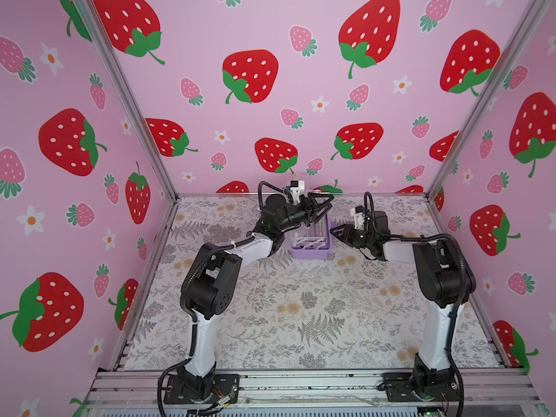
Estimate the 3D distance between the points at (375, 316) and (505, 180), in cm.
59.4
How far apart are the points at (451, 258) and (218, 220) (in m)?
0.861
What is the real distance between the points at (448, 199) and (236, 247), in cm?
101.7
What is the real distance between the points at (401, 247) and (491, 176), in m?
0.479
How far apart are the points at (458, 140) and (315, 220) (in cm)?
67.6
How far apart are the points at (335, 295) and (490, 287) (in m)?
0.527
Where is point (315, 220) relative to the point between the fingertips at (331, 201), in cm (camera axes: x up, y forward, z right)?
-6.2, -0.2, -5.2
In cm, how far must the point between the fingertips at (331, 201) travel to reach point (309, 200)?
10.0
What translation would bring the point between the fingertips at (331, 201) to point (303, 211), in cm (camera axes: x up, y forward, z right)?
-3.4, -4.7, -9.3
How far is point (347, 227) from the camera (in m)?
0.939
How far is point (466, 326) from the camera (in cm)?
87.2
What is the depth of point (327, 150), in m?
1.103
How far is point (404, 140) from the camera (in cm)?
107.1
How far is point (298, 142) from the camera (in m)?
1.075
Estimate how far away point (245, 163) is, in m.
1.150
